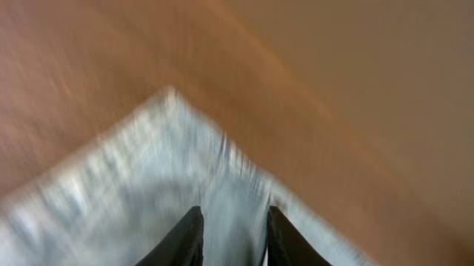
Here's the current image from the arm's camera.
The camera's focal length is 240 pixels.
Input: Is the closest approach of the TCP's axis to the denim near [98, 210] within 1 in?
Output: Nope
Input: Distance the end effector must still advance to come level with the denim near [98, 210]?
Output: 0.8 cm
